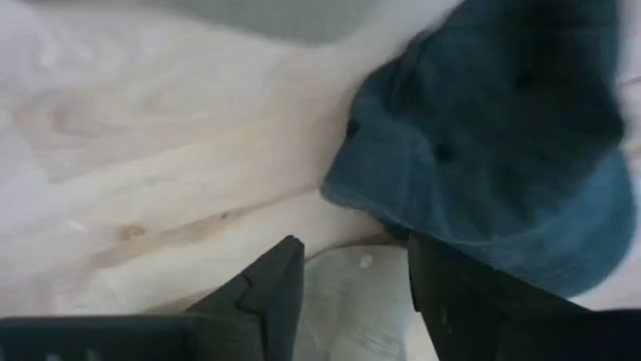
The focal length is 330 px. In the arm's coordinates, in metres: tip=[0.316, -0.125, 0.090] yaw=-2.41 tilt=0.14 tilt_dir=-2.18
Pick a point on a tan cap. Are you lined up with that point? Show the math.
Tan cap: pixel (350, 300)
Going straight down, the gripper lands at: (318, 165)
Offset right in the image ≈ 0.021 m
Offset up in the image ≈ -0.099 m
Image right, in the arm's axes = (cos(yaw), sin(yaw)) = (cos(-2.41), sin(-2.41)) = (-0.744, -0.668)
Image up, in the arm's axes = (-sin(yaw), cos(yaw)) = (0.668, -0.744)
Move = offset right × image right + offset up × image up = 0.021 × (-0.744, -0.668) + (-0.099) × (0.668, -0.744) = (-0.082, 0.060) m
Goal = tip + move = (0.316, -0.125) + (-0.082, 0.060) = (0.234, -0.065) m
Length of the move = √((-0.082)² + 0.060²) = 0.102 m
Lined up (within 0.02 m)? 0.102 ≥ 0.02, so no
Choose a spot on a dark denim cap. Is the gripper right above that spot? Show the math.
Dark denim cap: pixel (502, 130)
Going straight down, the gripper lands at: (318, 165)
Offset right in the image ≈ 0.097 m
Offset up in the image ≈ 0.024 m
Image right, in the arm's axes = (cos(yaw), sin(yaw)) = (cos(-2.41), sin(-2.41)) = (-0.744, -0.668)
Image up, in the arm's axes = (-sin(yaw), cos(yaw)) = (0.668, -0.744)
Move = offset right × image right + offset up × image up = 0.097 × (-0.744, -0.668) + 0.024 × (0.668, -0.744) = (-0.056, -0.083) m
Goal = tip + move = (0.316, -0.125) + (-0.056, -0.083) = (0.260, -0.208) m
Length of the move = √((-0.056)² + (-0.083)²) = 0.100 m
Lined up (within 0.02 m)? 0.100 ≥ 0.02, so no
